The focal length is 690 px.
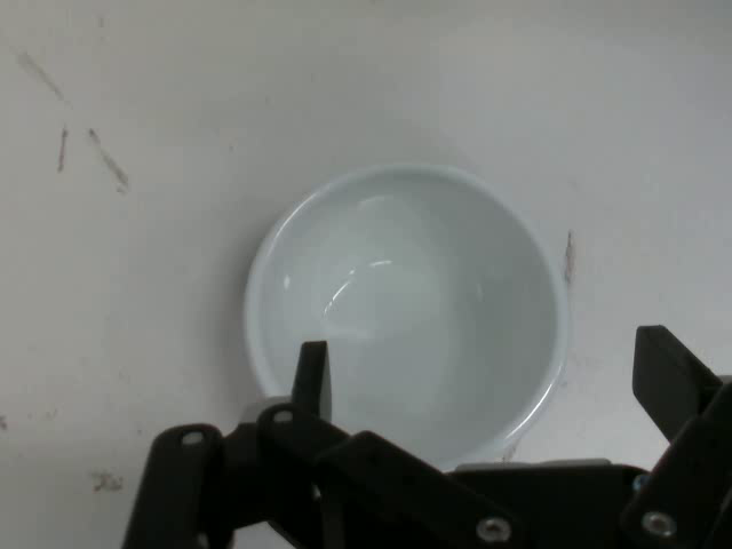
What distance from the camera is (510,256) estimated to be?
12.65 inches

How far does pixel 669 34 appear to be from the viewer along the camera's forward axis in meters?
0.43

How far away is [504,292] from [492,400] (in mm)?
52

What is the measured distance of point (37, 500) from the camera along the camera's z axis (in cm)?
34.1

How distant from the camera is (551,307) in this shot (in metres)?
0.31

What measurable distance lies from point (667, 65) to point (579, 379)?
0.671ft

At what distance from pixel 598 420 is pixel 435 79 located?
216 millimetres

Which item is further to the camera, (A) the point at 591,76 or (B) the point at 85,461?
(A) the point at 591,76

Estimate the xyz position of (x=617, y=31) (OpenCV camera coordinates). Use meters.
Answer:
(0.155, -0.150, 0.432)

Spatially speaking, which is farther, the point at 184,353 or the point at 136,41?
the point at 136,41

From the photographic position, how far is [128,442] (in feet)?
1.15

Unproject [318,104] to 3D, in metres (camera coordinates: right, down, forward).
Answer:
(-0.028, -0.100, 0.409)

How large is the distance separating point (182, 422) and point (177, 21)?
0.24 m

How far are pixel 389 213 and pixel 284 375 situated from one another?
93 millimetres

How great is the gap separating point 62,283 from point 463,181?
0.22 metres

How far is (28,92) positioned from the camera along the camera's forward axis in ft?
1.32

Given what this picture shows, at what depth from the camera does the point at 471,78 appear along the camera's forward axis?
0.42 m

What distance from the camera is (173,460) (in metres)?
0.12

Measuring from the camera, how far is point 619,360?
0.37m

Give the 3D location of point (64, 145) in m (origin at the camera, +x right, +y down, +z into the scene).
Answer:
(-0.171, -0.072, 0.395)

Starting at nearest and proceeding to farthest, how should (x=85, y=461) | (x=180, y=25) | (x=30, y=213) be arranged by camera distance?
1. (x=85, y=461)
2. (x=30, y=213)
3. (x=180, y=25)

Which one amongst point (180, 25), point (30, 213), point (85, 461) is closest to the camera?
point (85, 461)
